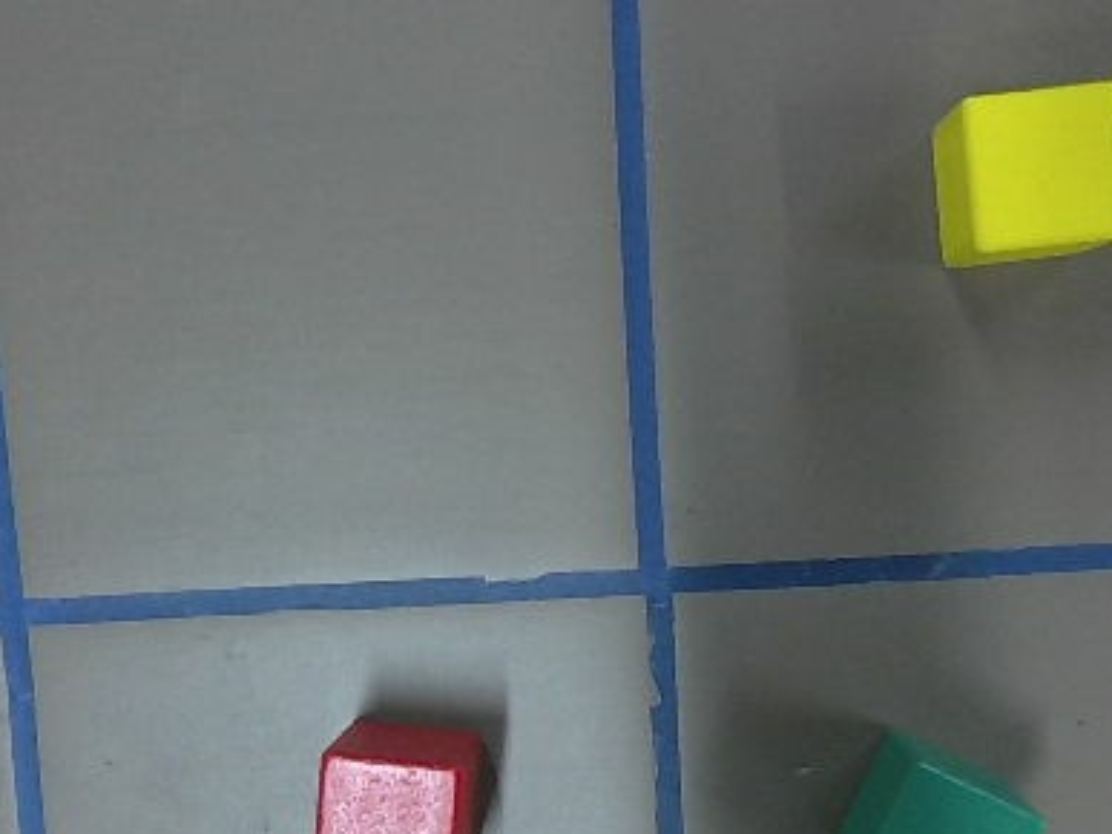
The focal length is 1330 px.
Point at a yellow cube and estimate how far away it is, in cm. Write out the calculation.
Location: (1027, 162)
Opposite edges: (1020, 93), (1039, 256)
Size in pixels = sqrt((1039 - 1020)**2 + (256 - 93)**2) = 164 px
Physical size ~ 5.2 cm
Distance from the camera = focal length * physical size / size in pixels = 1330 * 5.2 / 164 = 42.2 cm
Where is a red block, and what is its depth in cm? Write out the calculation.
Location: (400, 786)
Opposite edges: (321, 804), (478, 820)
Size in pixels = sqrt((478 - 321)**2 + (820 - 804)**2) = 158 px
Physical size ~ 5.4 cm
Distance from the camera = focal length * physical size / size in pixels = 1330 * 5.4 / 158 = 45.5 cm
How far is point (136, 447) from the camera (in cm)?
49.1
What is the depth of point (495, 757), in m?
0.501
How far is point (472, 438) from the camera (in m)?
0.489
